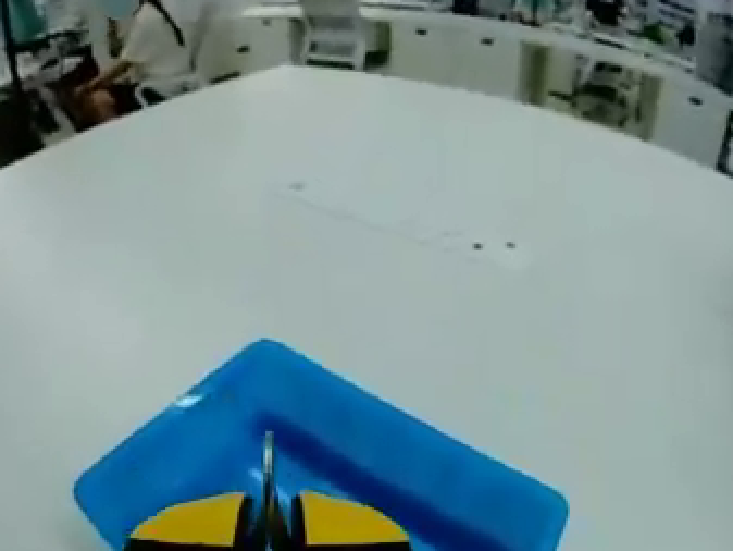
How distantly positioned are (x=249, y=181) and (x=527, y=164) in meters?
0.349

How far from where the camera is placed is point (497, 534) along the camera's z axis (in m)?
0.178

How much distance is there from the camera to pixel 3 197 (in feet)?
1.507

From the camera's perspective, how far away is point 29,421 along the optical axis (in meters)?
0.214

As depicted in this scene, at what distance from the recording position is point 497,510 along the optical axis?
0.174 m

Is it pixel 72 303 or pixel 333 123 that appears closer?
pixel 72 303

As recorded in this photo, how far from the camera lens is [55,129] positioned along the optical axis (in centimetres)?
180.4

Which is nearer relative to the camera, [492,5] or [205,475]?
[205,475]

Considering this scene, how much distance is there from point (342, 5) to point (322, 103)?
2.210 m

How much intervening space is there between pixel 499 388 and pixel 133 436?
0.206 m

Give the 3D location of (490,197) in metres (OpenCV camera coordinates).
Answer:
(0.135, -0.082, 0.477)

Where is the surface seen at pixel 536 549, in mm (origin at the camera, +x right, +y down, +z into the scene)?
(70, 101, 144)

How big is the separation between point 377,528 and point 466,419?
174mm

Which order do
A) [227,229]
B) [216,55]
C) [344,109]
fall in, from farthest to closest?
[216,55] > [344,109] > [227,229]

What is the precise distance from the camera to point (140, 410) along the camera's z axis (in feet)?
0.774

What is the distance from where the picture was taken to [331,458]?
21.7 cm

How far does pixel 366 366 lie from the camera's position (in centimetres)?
28.0

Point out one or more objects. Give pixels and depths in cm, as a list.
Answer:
- blue container (436, 488): 19.0 cm
